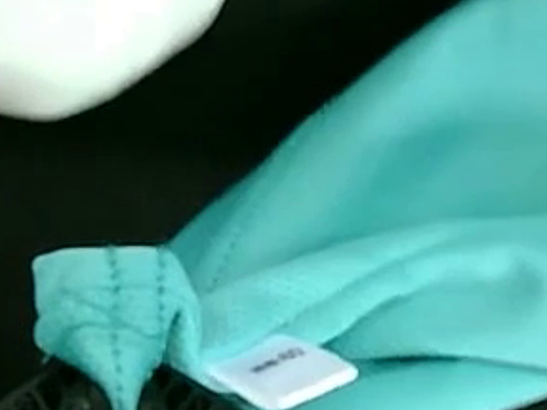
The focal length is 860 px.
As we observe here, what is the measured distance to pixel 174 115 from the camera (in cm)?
17.5

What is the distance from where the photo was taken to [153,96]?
6.85 inches

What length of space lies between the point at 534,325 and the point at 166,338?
0.074 metres

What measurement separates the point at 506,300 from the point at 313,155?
45 mm

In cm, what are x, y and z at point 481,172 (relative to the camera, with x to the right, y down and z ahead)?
(3.9, -0.6, 17.0)

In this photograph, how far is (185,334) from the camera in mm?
134

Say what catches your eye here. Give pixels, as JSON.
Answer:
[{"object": "little white tag", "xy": [284, 370]}]

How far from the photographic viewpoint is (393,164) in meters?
0.166

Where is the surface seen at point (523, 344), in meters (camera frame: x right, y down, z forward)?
(0.047, 0.026, 0.167)

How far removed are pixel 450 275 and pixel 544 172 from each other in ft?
0.091

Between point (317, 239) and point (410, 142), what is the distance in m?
0.025

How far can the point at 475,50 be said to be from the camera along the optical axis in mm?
164

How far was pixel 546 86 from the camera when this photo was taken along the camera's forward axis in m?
0.169

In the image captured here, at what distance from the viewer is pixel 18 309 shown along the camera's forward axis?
0.606 ft

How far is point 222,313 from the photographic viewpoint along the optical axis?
0.503 ft
